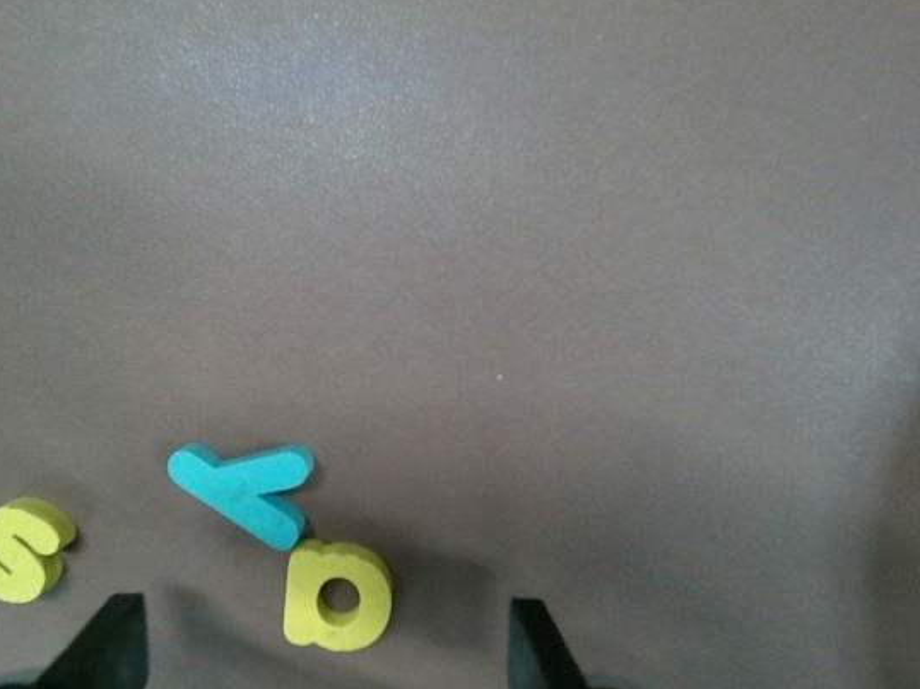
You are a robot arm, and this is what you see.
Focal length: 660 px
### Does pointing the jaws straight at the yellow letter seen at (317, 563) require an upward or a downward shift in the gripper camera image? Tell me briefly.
Up, in its own frame.

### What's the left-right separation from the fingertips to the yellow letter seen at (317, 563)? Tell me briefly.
Roughly 0.3 cm left.

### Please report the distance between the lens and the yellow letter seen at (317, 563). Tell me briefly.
Roughly 15.4 cm.

